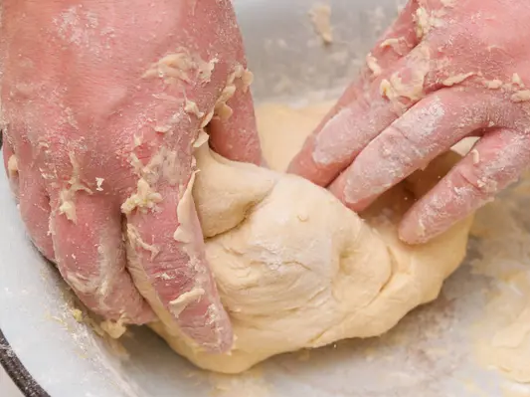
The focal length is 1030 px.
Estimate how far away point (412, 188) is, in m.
0.53
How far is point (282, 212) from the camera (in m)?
0.47
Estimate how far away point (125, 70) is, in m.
0.41
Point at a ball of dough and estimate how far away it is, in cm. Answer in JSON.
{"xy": [308, 260], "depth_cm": 47.4}
